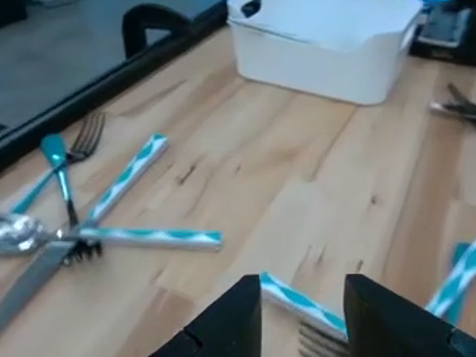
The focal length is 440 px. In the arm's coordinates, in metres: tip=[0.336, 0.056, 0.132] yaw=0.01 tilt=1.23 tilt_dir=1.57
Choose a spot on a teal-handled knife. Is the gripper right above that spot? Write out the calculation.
Teal-handled knife: pixel (45, 263)
Where the gripper would land: below the image
Error right in the image: about -0.154 m
Error up in the image: about 0.136 m
Image right, in the arm's axes = (cos(yaw), sin(yaw)) = (cos(0.01), sin(0.01)) = (1.000, 0.010)
Image up, in the arm's axes = (-sin(yaw), cos(yaw)) = (-0.010, 1.000)
Move = error right * image right + error up * image up = -0.154 * (1.000, 0.010) + 0.136 * (-0.010, 1.000) = (-0.155, 0.134) m
Goal = tip + move = (0.336, 0.056) + (-0.155, 0.134) = (0.181, 0.190) m
Length of the move = sqrt((-0.155)^2 + 0.134^2) = 0.205 m
Lined up (within 0.02 m)? 0.205 >= 0.02, so no
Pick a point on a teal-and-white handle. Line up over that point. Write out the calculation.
Teal-and-white handle: pixel (167, 239)
Where the gripper would land: below the image
Error right in the image: about -0.074 m
Error up in the image: about 0.157 m
Image right, in the arm's axes = (cos(yaw), sin(yaw)) = (cos(0.01), sin(0.01)) = (1.000, 0.010)
Image up, in the arm's axes = (-sin(yaw), cos(yaw)) = (-0.010, 1.000)
Move = error right * image right + error up * image up = -0.074 * (1.000, 0.010) + 0.157 * (-0.010, 1.000) = (-0.076, 0.156) m
Goal = tip + move = (0.336, 0.056) + (-0.076, 0.156) = (0.260, 0.212) m
Length of the move = sqrt((-0.076)^2 + 0.156^2) = 0.174 m
Lined up already (within 0.02 m)? 0.174 >= 0.02, so no
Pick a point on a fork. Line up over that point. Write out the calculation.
Fork: pixel (85, 146)
Where the gripper would land: below the image
Error right in the image: about -0.171 m
Error up in the image: about 0.281 m
Image right, in the arm's axes = (cos(yaw), sin(yaw)) = (cos(0.01), sin(0.01)) = (1.000, 0.010)
Image up, in the arm's axes = (-sin(yaw), cos(yaw)) = (-0.010, 1.000)
Move = error right * image right + error up * image up = -0.171 * (1.000, 0.010) + 0.281 * (-0.010, 1.000) = (-0.174, 0.279) m
Goal = tip + move = (0.336, 0.056) + (-0.174, 0.279) = (0.162, 0.335) m
Length of the move = sqrt((-0.174)^2 + 0.279^2) = 0.329 m
Lined up already (within 0.02 m)? 0.329 >= 0.02, so no
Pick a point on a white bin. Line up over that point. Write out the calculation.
White bin: pixel (321, 51)
Where the gripper would land: below the image
Error right in the image: about 0.050 m
Error up in the image: about 0.393 m
Image right, in the arm's axes = (cos(yaw), sin(yaw)) = (cos(0.01), sin(0.01)) = (1.000, 0.010)
Image up, in the arm's axes = (-sin(yaw), cos(yaw)) = (-0.010, 1.000)
Move = error right * image right + error up * image up = 0.050 * (1.000, 0.010) + 0.393 * (-0.010, 1.000) = (0.046, 0.394) m
Goal = tip + move = (0.336, 0.056) + (0.046, 0.394) = (0.382, 0.450) m
Length of the move = sqrt(0.046^2 + 0.394^2) = 0.397 m
Lined up already (within 0.02 m)? 0.397 >= 0.02, so no
